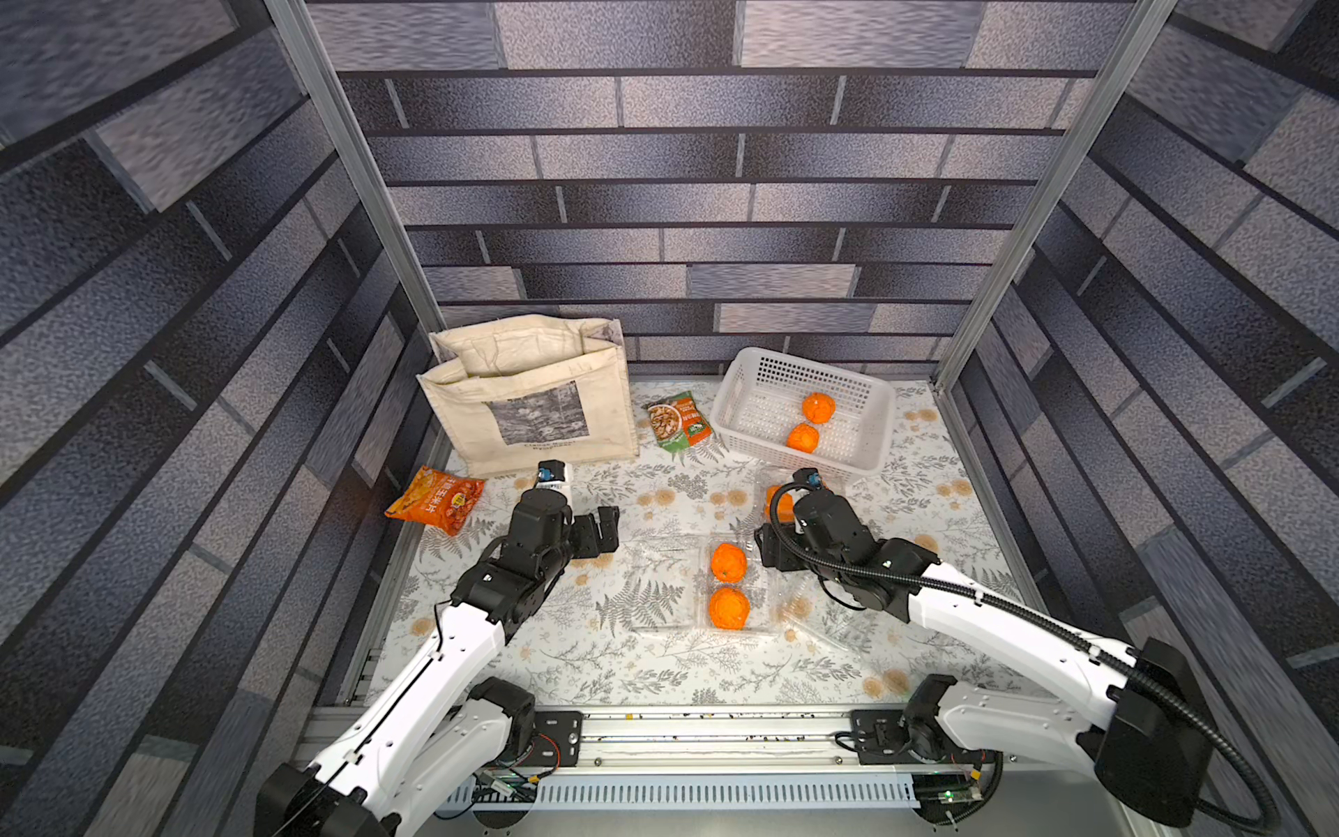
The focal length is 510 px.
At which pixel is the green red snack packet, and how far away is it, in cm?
(683, 430), 112.6 cm
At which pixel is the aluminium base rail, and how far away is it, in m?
(788, 745), 0.756 m
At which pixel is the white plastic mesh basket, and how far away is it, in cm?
(856, 441), 111.5 cm
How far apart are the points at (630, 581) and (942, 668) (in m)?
0.537
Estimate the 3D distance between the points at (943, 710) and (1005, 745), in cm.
7.4
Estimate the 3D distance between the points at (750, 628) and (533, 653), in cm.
36.6
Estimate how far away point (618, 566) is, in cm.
93.6
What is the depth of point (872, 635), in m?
0.857
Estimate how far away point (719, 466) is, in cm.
107.6
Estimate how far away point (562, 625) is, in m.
0.867
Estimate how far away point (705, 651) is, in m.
0.841
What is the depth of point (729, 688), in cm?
80.5
